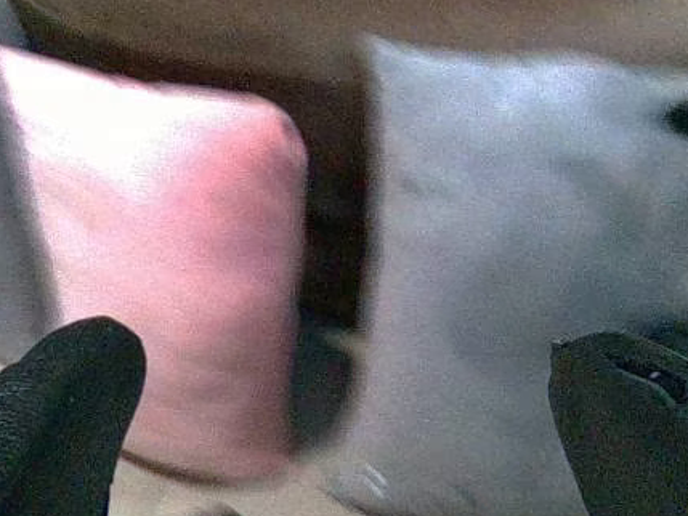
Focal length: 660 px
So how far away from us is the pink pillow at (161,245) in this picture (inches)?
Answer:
18.3 in.
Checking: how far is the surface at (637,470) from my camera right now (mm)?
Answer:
81 mm.
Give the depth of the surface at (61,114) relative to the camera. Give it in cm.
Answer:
47.3 cm.
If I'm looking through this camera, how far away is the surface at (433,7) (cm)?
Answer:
46.1 cm.
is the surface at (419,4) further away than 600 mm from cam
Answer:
No.
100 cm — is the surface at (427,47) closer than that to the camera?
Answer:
Yes.
